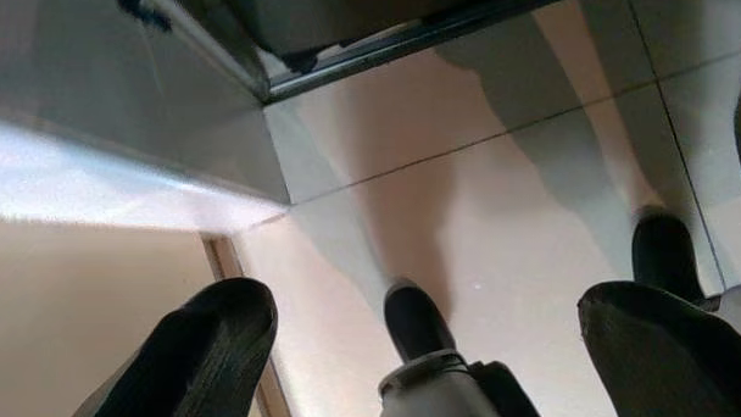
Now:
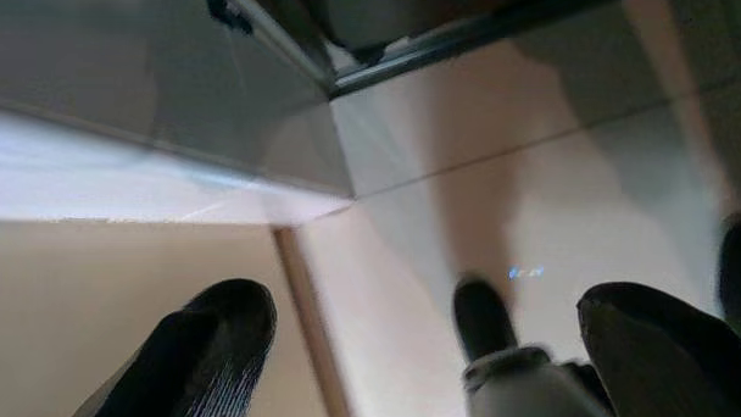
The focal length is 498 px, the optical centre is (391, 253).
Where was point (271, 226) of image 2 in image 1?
[202, 233]
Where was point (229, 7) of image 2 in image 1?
[143, 3]
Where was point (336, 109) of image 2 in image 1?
[270, 115]
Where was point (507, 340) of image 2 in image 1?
[445, 340]
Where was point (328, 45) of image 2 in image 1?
[260, 54]
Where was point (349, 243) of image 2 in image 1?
[285, 251]
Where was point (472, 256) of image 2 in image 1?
[403, 261]
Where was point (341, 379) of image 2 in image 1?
[282, 391]
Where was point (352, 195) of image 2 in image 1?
[288, 202]
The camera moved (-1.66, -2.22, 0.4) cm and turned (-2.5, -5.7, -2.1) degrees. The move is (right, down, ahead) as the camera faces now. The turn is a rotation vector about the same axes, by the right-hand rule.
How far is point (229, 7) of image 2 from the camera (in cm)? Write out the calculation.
In image 1: (143, 3)
Lens distortion: small
Corrected for the turn = (143, 3) rotated by (2.5, 5.7, 2.1) degrees = (207, -21)
Shift in y = -21 - 7 = -28 px
Pixels from centre = -21 - 253 = -274 px
Depth = (focal length * move down - pixels from centre * move ahead) / shift = (498 * (-2.22) - (-274) * 0.4) / (-28) = (-1105.56 - (-109.6)) / (-28) = -995.96 / (-28) = 35.6 cm
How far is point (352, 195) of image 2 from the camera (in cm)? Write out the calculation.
In image 1: (288, 202)
Lens distortion: small
Corrected for the turn = (288, 202) rotated by (2.5, 5.7, 2.1) degrees = (341, 178)
Shift in y = 178 - 195 = -17 px
Pixels from centre = 178 - 253 = -75 px
Depth = (focal length * move down - pixels from centre * move ahead) / shift = (498 * (-2.22) - (-75) * 0.4) / (-17) = (-1105.56 - (-30)) / (-17) = -1075.56 / (-17) = 63.3 cm
